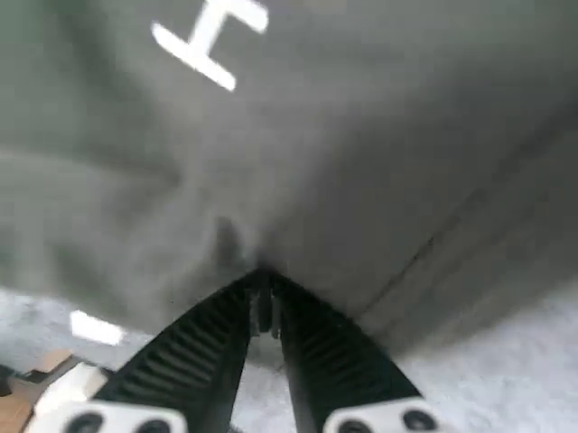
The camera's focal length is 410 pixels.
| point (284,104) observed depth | 102 millimeters |
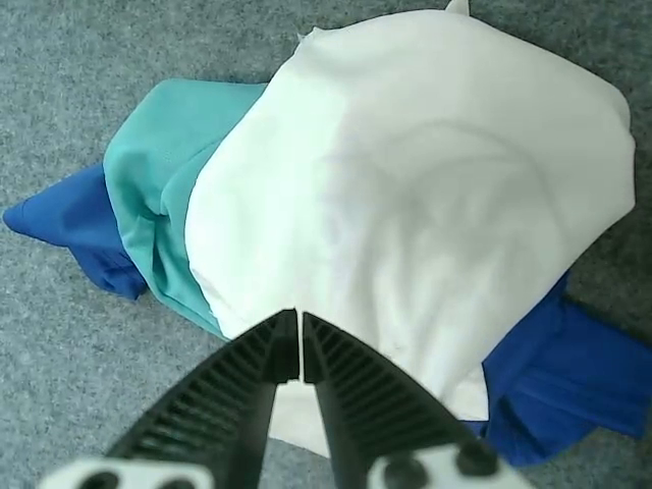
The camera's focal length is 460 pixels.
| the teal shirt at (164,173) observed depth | 224 millimeters |
